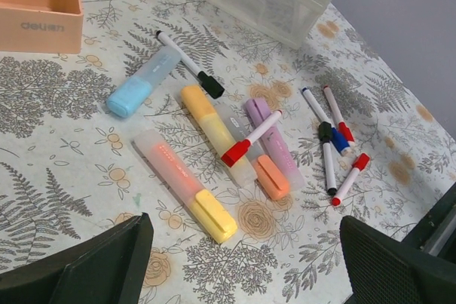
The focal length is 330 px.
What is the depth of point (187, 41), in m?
0.40
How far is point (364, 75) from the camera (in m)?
0.57
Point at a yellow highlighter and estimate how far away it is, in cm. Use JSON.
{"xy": [194, 195], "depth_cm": 27.0}
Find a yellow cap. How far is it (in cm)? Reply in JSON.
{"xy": [210, 213], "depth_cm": 26.4}
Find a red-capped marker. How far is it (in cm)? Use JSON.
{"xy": [359, 165], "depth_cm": 40.5}
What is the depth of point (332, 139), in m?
0.42
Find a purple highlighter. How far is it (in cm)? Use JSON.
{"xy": [257, 107], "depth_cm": 36.4}
